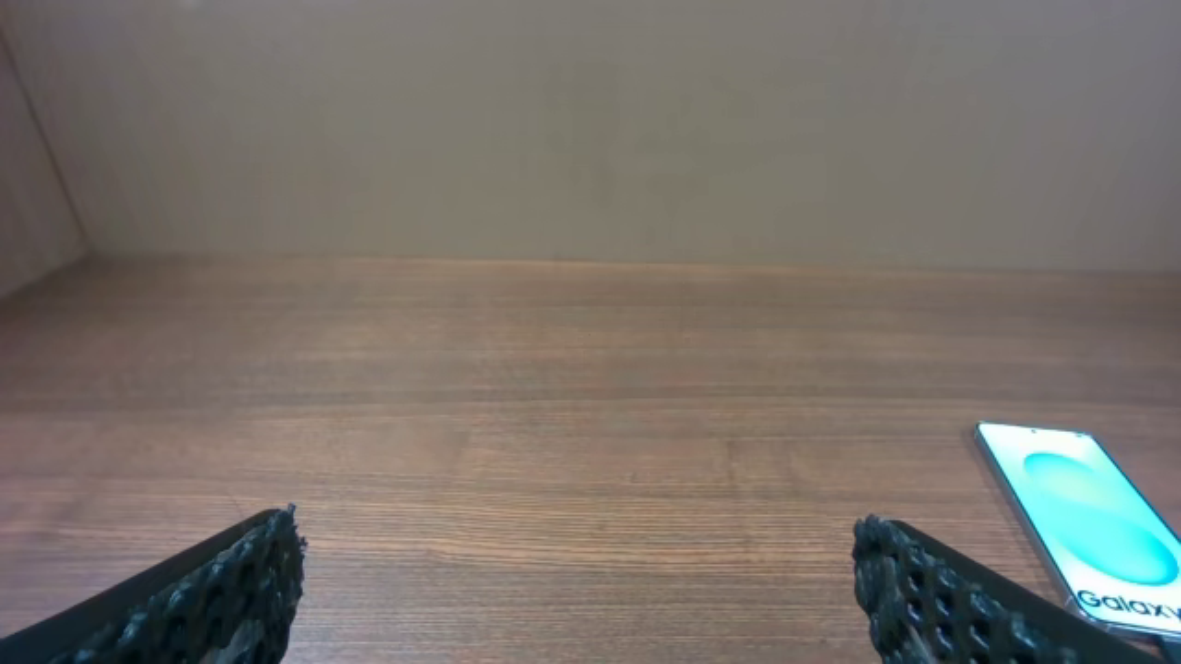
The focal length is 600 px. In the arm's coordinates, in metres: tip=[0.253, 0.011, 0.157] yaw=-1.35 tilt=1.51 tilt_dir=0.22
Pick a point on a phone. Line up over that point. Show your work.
Phone: pixel (1104, 535)
Spot straight below the gripper: below the image
Offset right in the image ≈ 0.272 m
Offset up in the image ≈ 0.152 m
Image right, in the arm's axes = (cos(yaw), sin(yaw)) = (cos(-1.35), sin(-1.35)) = (0.219, -0.976)
Image up, in the arm's axes = (-sin(yaw), cos(yaw)) = (0.976, 0.219)
Move = offset right · image right + offset up · image up = 0.272 · (0.219, -0.976) + 0.152 · (0.976, 0.219) = (0.208, -0.232) m
New position = tip + move = (0.253, 0.011) + (0.208, -0.232) = (0.461, -0.221) m
Length of the move = √(0.208² + (-0.232)²) = 0.312 m
Lined up before moving (within 0.02 m)? 0.312 ≥ 0.02, so no
